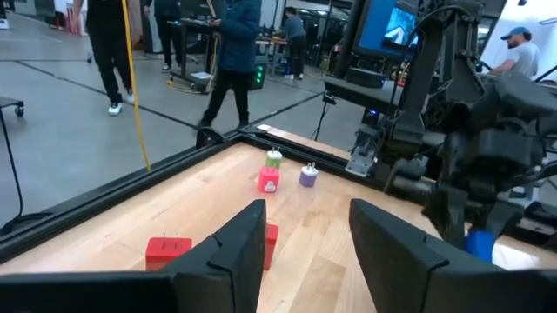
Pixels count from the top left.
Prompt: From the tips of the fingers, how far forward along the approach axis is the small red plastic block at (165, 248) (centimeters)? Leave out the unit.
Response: 15.4

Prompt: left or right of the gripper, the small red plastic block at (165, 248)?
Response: left

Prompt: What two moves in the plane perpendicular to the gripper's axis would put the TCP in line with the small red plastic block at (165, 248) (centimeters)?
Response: 13.4 left and 13.7 down

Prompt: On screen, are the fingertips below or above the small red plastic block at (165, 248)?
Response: above

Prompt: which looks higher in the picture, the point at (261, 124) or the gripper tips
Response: the point at (261, 124)

